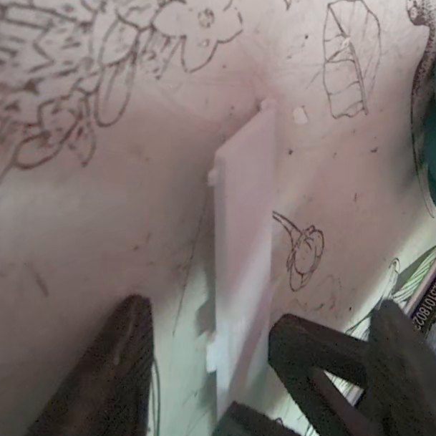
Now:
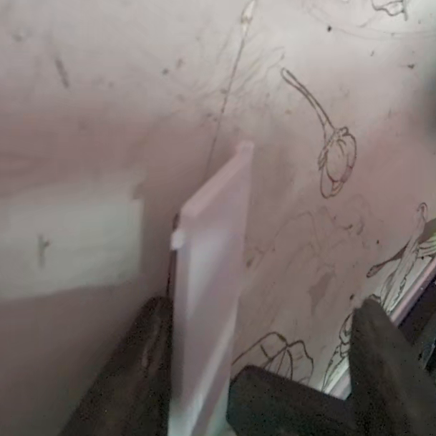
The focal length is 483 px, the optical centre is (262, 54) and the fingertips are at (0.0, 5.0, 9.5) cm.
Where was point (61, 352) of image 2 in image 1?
out of view
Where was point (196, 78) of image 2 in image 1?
[164, 242]
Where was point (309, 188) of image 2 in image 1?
[279, 289]
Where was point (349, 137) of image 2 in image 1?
[316, 233]
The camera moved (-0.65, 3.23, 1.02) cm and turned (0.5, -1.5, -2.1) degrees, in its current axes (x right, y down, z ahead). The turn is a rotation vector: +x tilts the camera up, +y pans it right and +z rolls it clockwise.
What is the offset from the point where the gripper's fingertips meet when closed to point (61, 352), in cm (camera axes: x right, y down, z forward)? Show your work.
In image 1: out of view, so can't triangulate
Depth ≈ 8.1 cm
Right of the camera ≈ -3.4 cm
Down from the camera ≈ 4.7 cm
From the fingertips = (right, down, depth) - fingertips = (-3.4, 4.7, 8.1) - (0.0, 5.0, 9.5) = (-3.4, -0.3, -1.4) cm
Would the fingertips close on that exact spot? maybe
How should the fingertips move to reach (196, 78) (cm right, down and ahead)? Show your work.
In image 1: (164, 242)
Lens distortion: small
Without the rotation = (164, 242) rotated by (-0.5, 1.5, 2.1) degrees = (170, 242)
Shift in y = 242 - 78 = 164 px
Pixels from centre = 242 - 54 = 188 px
Depth = (focal length · move down - pixels from centre · move ahead) / shift = (483 · 3.23 - 188 · 1.02) / 164 = (1560.09 - 191.76) / 164 = 1368.33 / 164 = 8.3 cm
Right of the camera = (x - centre x) · depth / focal length = (196 - 262) · 8.3 / 483 = -1.1 cm
Down from the camera = (y - centre y) · depth / focal length = (78 - 54) · 8.3 / 483 = 0.4 cm
From the fingertips = (right, down, depth) - fingertips = (-1.1, 0.4, 8.3) - (0.0, 5.0, 9.5) = (-1.1, -4.6, -1.2) cm
Would the fingertips close on that exact spot? no
